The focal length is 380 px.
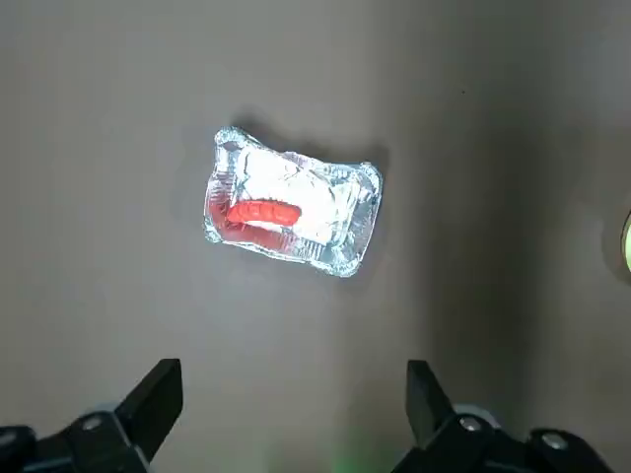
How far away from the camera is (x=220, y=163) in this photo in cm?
51.4

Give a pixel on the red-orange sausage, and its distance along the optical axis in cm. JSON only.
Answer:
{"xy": [254, 213], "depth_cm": 53.5}

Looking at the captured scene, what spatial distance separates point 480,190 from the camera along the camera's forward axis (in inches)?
21.00

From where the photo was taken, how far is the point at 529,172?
1.723ft

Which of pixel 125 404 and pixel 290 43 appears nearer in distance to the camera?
pixel 125 404

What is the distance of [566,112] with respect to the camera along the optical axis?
1.655 ft

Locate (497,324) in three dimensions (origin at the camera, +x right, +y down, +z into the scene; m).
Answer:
(0.275, 0.126, 0.581)

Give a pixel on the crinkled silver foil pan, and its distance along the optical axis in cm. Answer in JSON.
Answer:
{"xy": [335, 202], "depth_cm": 52.3}

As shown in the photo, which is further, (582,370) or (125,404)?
(582,370)

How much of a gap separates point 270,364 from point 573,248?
1.597 ft

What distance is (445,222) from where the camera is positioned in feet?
1.791

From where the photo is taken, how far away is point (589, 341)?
1.915 ft

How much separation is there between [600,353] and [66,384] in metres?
0.863

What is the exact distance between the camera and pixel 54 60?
20.09 inches

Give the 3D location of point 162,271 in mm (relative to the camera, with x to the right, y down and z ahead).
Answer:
(-235, 45, 580)

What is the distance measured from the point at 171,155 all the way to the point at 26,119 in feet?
0.679

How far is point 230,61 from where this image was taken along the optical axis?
0.505 m

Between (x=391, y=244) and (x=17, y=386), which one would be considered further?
(x=17, y=386)

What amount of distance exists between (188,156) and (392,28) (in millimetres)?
321
